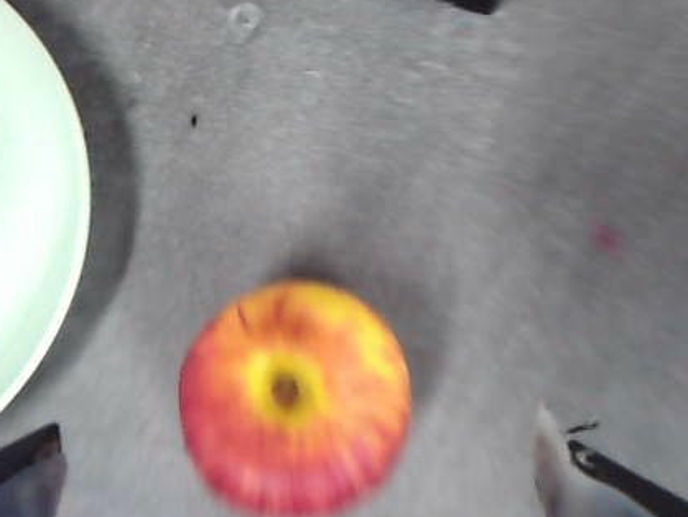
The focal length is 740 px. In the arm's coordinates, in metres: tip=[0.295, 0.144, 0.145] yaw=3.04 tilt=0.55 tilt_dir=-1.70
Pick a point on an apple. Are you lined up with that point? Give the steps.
Apple: at (295, 379)
Going straight down, the gripper lands at: (298, 443)
Offset right in the picture ≈ -0.001 m
Offset up in the picture ≈ 0.017 m
Picture right, in the arm's axes = (cos(yaw), sin(yaw)) = (cos(3.04), sin(3.04)) = (-0.995, 0.101)
Picture up, in the arm's axes = (-sin(yaw), cos(yaw)) = (-0.101, -0.995)
Move = offset right × picture right + offset up × picture up = -0.001 × (-0.995, 0.101) + 0.017 × (-0.101, -0.995) = (-0.001, -0.017) m
Goal = tip + move = (0.295, 0.144) + (-0.001, -0.017) = (0.294, 0.127) m
Distance to move = √((-0.001)² + (-0.017)²) = 0.017 m
Lined up (within 0.02 m)? 0.017 < 0.02, so yes
